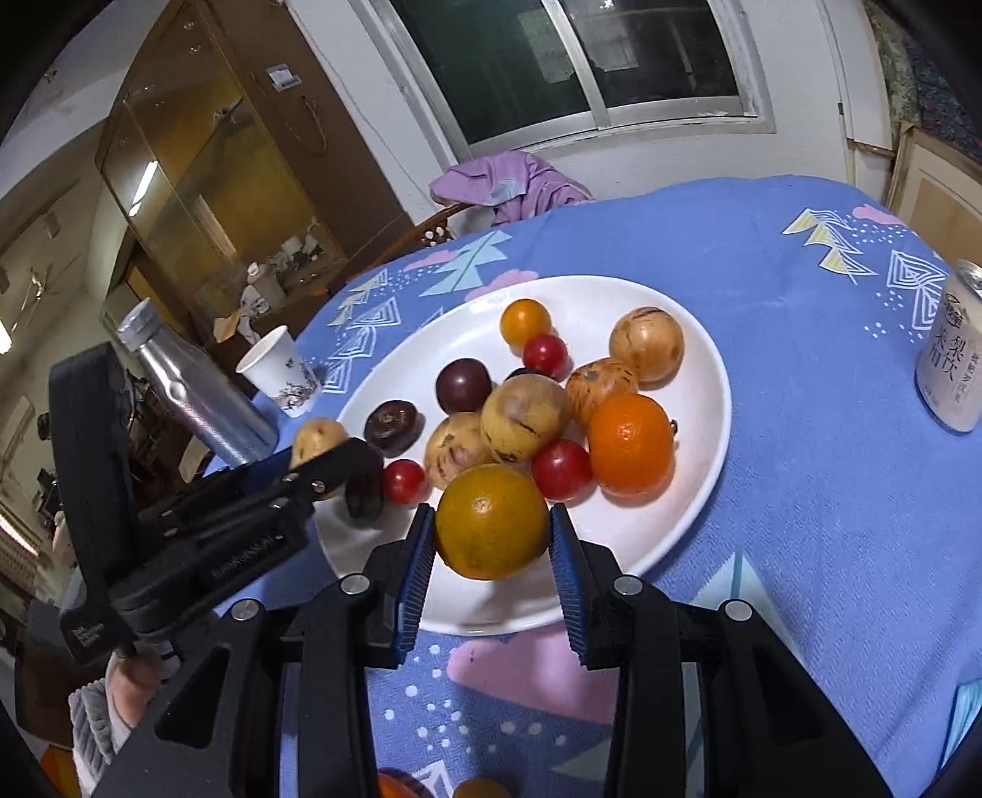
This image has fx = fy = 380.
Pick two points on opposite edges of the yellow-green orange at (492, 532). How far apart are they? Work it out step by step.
True size ≈ 3.6 cm
Opposite edges: (489, 463), (495, 580)
Apparent size = sqrt((495 - 489)^2 + (580 - 463)^2) = 117 px
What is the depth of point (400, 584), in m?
0.077
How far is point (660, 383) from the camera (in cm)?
20.5
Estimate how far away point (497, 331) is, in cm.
29.9
